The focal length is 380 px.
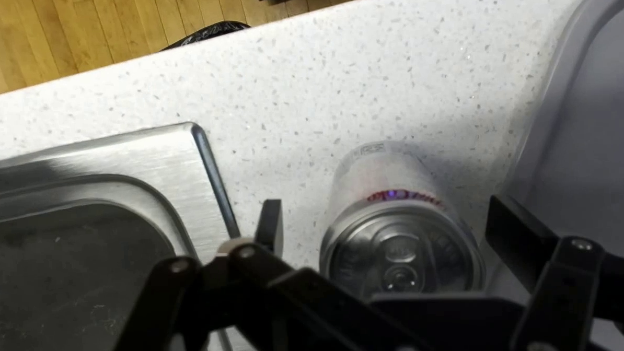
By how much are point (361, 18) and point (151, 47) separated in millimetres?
1036

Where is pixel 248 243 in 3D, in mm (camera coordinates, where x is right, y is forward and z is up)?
(-20, 118, -21)

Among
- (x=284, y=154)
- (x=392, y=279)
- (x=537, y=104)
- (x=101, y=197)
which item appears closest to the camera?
(x=392, y=279)

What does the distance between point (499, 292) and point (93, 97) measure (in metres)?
0.275

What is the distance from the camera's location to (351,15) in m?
0.206

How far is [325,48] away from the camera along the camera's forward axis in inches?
8.34

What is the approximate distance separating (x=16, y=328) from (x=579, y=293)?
560 mm

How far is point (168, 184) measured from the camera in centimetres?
24.0

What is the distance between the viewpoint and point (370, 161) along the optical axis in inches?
6.87

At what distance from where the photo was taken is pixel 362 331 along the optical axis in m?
0.075

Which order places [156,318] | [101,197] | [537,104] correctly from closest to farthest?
1. [156,318]
2. [537,104]
3. [101,197]

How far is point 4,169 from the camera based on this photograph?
24.7 cm

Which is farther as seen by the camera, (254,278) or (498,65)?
(498,65)

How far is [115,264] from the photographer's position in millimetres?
407

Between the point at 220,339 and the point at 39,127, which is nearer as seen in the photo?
the point at 39,127

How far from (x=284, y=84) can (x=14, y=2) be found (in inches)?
49.53

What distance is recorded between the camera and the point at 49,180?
247 millimetres

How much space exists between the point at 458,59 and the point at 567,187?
9.6 cm

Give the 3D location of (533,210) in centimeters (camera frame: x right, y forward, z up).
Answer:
(12.8, 22.0, -2.0)

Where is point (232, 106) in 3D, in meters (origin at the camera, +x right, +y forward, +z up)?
(-0.047, 0.225, 0.041)

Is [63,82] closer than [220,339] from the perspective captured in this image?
Yes

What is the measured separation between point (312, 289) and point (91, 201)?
0.219 meters

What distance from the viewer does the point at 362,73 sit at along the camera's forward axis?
21.3 centimetres
